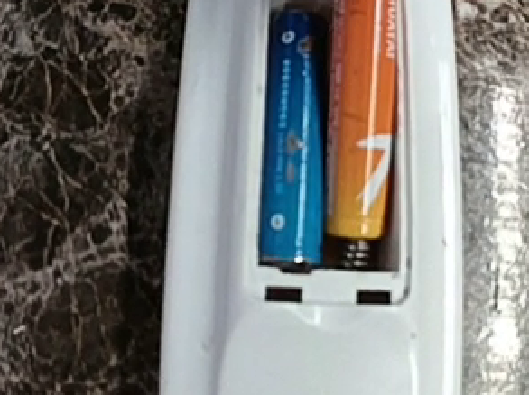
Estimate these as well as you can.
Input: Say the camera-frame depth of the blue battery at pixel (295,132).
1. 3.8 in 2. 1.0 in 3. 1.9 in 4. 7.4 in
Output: 1
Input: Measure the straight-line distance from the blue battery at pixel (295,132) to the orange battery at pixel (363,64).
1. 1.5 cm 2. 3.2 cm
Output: 1
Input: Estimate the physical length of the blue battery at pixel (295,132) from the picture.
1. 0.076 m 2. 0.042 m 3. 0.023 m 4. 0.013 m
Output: 2
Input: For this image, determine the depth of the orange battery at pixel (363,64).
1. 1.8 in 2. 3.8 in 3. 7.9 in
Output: 2
